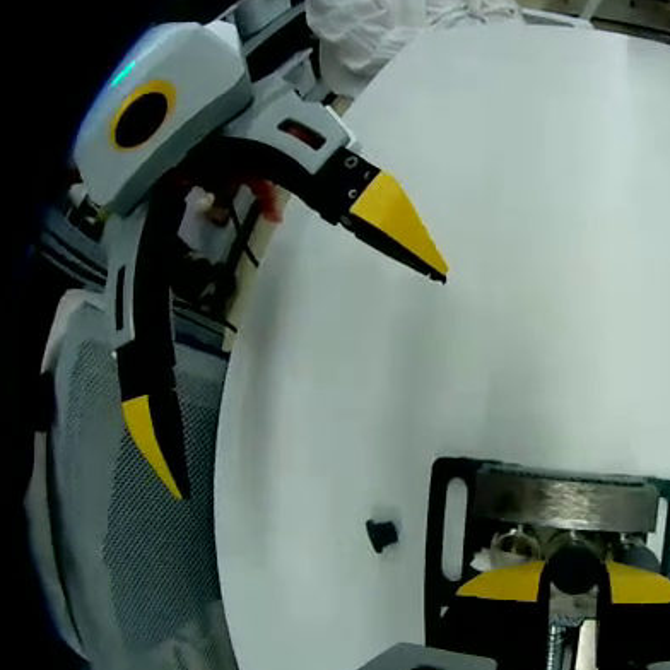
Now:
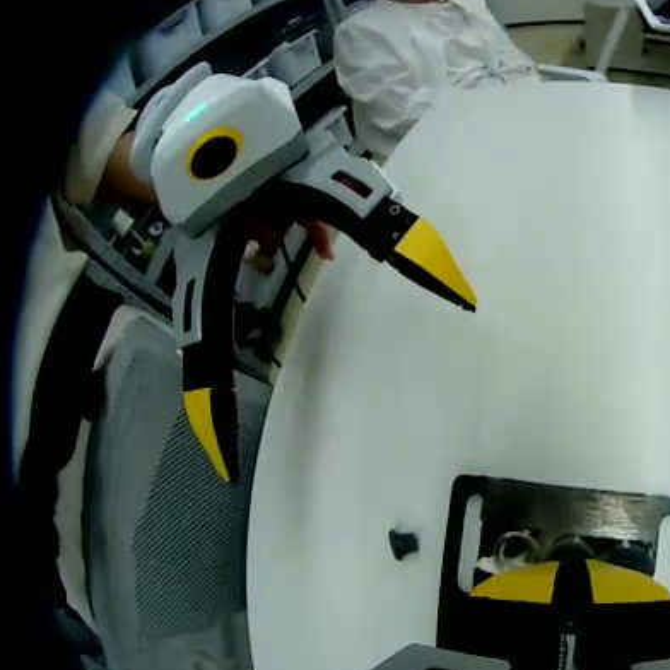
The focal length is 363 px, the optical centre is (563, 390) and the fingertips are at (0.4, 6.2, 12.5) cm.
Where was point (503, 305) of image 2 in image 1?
[476, 272]
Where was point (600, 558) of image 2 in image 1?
[608, 556]
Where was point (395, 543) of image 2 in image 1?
[373, 534]
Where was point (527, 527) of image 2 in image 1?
[518, 520]
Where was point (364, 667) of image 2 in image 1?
[353, 666]
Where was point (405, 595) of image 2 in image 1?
[387, 589]
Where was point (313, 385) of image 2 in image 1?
[269, 364]
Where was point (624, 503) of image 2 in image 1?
[623, 493]
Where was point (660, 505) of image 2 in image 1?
[654, 491]
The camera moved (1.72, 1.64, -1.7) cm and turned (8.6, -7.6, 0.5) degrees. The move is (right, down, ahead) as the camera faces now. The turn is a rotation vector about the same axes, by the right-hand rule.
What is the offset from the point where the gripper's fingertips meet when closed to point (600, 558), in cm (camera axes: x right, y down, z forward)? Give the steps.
Same point in image 1: (608, 556)
Lens distortion: large, but it has little effect on this depth
Without the rotation = (608, 556) rotated by (-8.6, 7.6, -0.5) degrees = (666, 633)
Disparity in y = 633 − 558 = 75 px
Pixels from centre = 633 − 390 = 243 px
Depth = (focal length × move down − pixels from centre × move ahead) / disparity = (363 × 1.64 − 243 × (-1.7)) / 75 = (595.32 − (-413.1)) / 75 = 1008.42 / 75 = 13.4 cm
Right of the camera ≈ 1.5 cm
Down from the camera ≈ 6.7 cm
From the fingertips = (right, down, depth) − fingertips = (1.5, 6.7, 13.4) − (0.4, 6.2, 12.5) = (1.1, 0.5, 0.9) cm
Between the fingers? maybe
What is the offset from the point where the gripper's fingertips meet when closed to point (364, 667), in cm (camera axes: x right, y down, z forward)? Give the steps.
Same point in image 1: (353, 666)
Lens distortion: too large to triangulate
Estimated depth ≈ 15.6 cm
Right of the camera ≈ -12.9 cm
Down from the camera ≈ 17.9 cm
From the fingertips = (right, down, depth) − fingertips = (-12.9, 17.9, 15.6) − (0.4, 6.2, 12.5) = (-13.3, 11.7, 3.1) cm
Between the fingers? no
